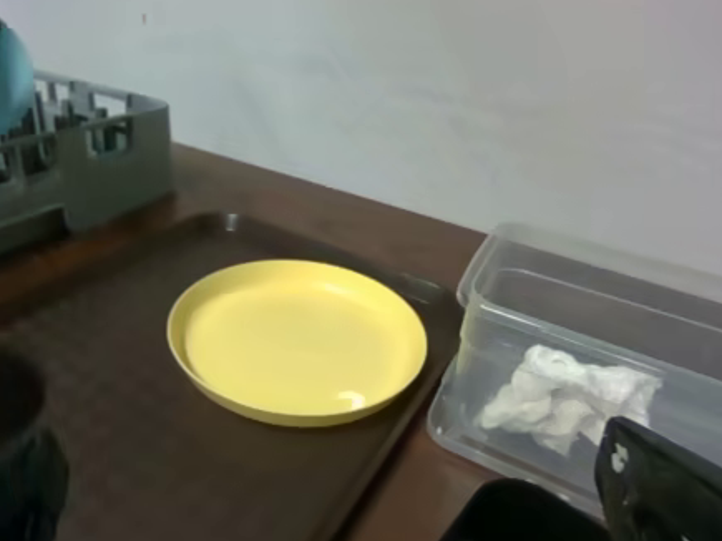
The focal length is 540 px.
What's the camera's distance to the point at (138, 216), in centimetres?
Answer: ~55.6 cm
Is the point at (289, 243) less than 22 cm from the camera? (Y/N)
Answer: N
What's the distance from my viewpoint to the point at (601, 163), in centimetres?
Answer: ~54.2 cm
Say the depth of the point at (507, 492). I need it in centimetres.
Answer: ~26.0 cm
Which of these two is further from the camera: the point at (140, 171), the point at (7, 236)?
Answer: the point at (140, 171)
